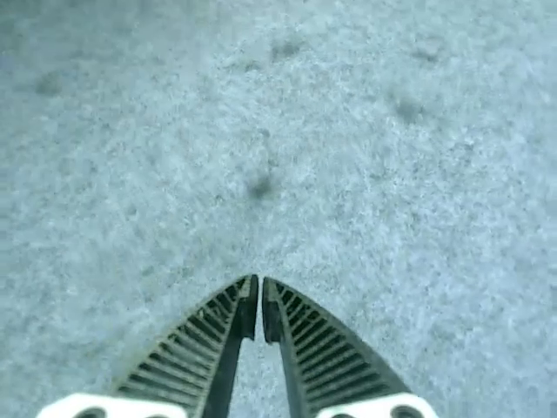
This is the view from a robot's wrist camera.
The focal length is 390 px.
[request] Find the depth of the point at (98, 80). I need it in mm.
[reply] 243
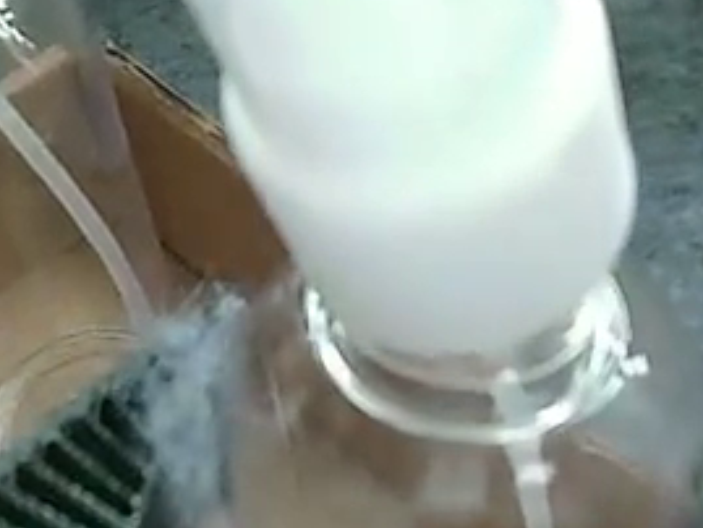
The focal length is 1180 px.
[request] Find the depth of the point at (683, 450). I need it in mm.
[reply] 101
